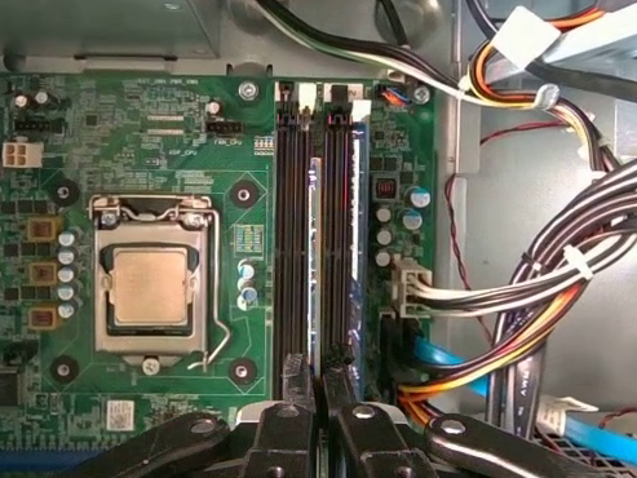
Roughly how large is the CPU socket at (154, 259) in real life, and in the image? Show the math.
Actual span ≈ 6.6 cm
Edge pixels: (154, 197), (154, 355)
Span in the image = 355 - 197 = 158 px
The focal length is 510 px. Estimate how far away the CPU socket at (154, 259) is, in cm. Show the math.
Distance = focal length * actual span / span in the image = 510 * 6.6 / 158 = 21.3 cm
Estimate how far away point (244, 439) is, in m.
0.099
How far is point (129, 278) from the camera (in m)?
0.210
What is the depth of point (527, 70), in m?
0.157
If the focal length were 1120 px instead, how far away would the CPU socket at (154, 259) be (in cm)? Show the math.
Distance = focal length * actual span / span in the image = 1120 * 6.6 / 158 = 46.8 cm
